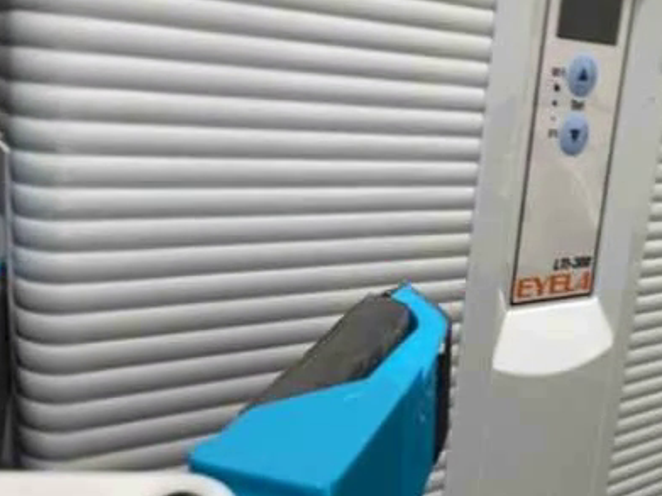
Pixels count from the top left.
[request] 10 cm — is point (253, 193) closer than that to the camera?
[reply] No
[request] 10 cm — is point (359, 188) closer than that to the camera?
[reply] No
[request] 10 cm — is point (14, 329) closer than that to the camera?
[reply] No
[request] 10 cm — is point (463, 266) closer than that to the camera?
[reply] No
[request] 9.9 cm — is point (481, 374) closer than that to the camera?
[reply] No
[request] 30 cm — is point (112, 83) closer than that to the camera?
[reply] Yes
